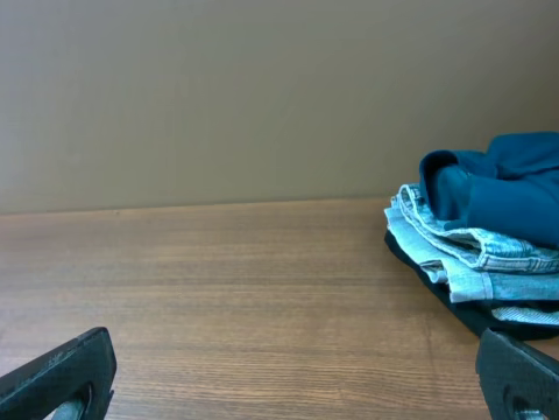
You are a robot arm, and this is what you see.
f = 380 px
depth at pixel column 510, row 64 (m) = 0.493
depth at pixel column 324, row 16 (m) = 0.495
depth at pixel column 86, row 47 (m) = 0.562
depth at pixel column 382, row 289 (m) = 0.406
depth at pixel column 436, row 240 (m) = 0.376
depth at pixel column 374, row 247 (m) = 0.483
